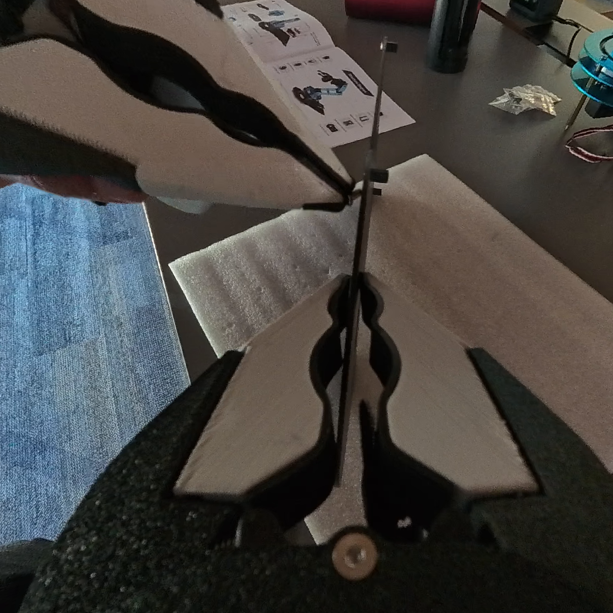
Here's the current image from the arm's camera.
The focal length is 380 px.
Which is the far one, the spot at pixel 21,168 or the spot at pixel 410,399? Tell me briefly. My answer is the spot at pixel 21,168.
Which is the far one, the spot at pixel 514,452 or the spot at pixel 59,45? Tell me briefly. My answer is the spot at pixel 59,45.
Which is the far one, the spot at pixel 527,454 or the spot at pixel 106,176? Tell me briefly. My answer is the spot at pixel 106,176.
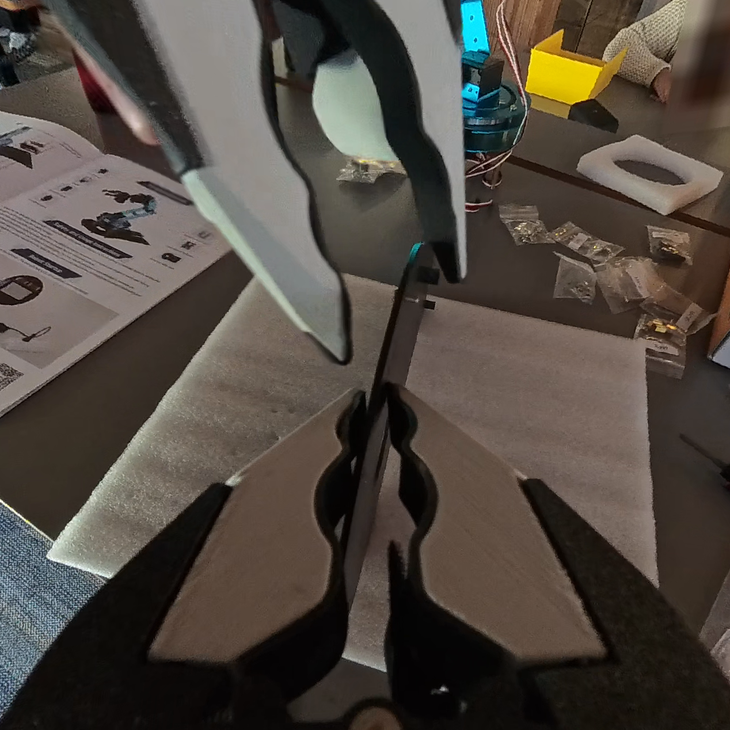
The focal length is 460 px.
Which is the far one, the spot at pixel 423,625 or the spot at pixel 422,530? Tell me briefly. My answer is the spot at pixel 422,530.
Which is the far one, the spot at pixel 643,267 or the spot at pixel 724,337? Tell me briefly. My answer is the spot at pixel 643,267.
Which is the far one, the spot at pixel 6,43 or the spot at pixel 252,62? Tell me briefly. My answer is the spot at pixel 6,43.
